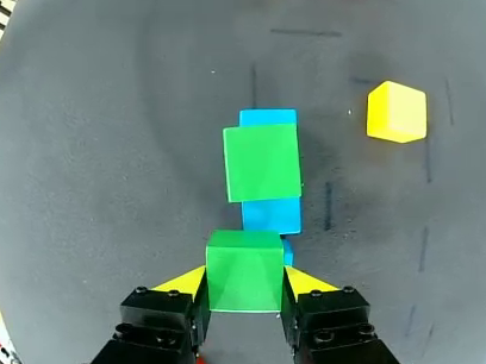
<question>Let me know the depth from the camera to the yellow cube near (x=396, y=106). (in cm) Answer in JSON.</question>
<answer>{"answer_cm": 12.6}</answer>
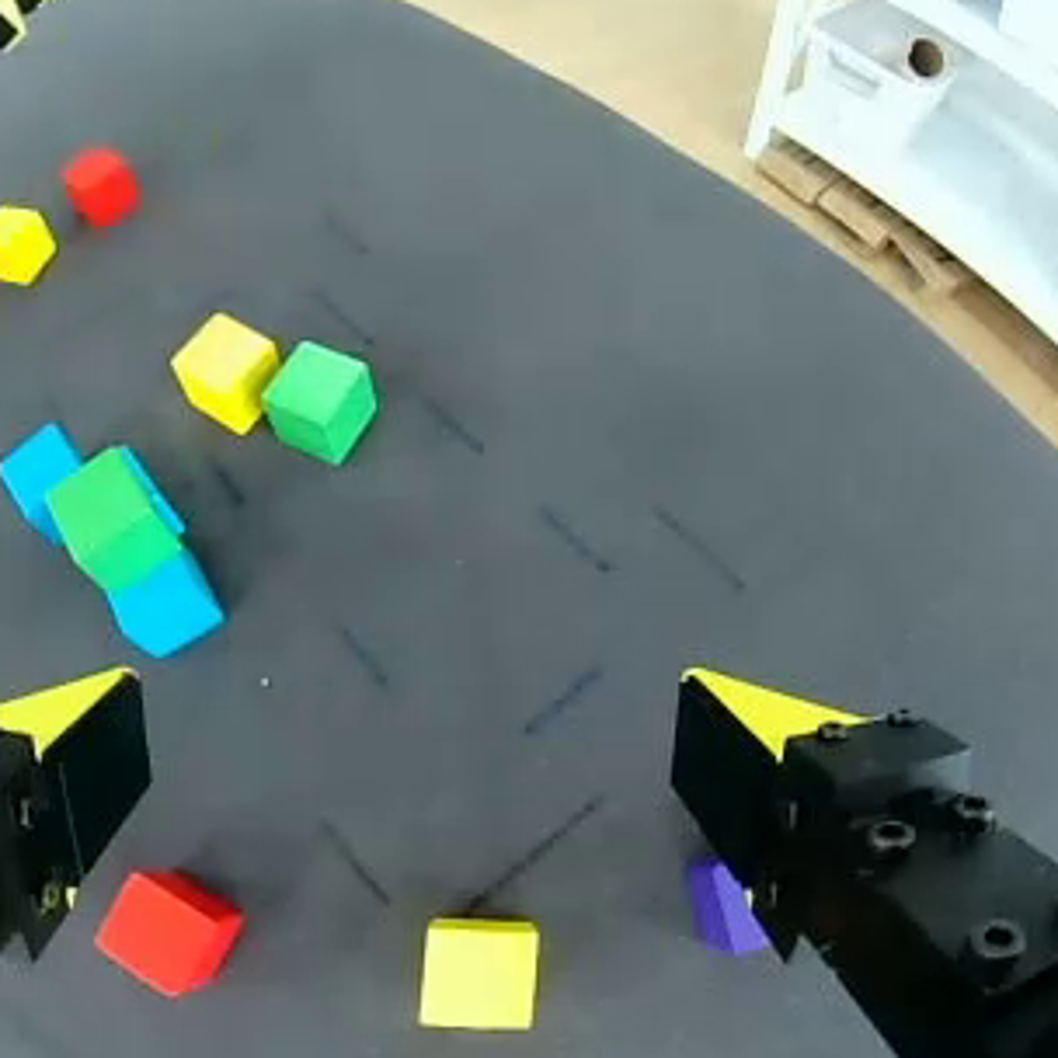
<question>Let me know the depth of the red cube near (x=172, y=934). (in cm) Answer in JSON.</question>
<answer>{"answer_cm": 16.3}</answer>
